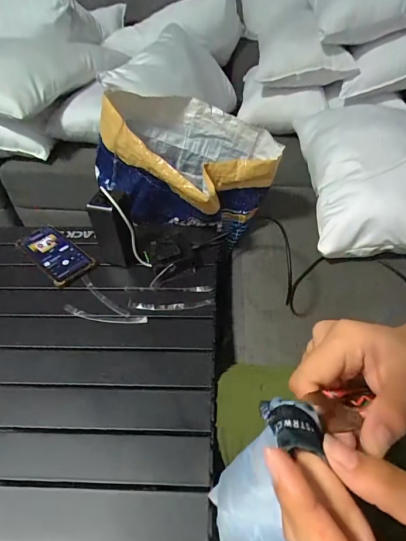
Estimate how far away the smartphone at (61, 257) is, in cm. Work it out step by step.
Opposite edges: (34, 231), (81, 276)
Actual size across the view ≈ 12.2 cm
Apparent size = √((81 − 34)² + (276 − 231)²) = 65 px
Focal length ≈ 350 px
Distance from the camera = focal length × actual size ÷ apparent size = 350 × 12.2 ÷ 65 = 65.7 cm
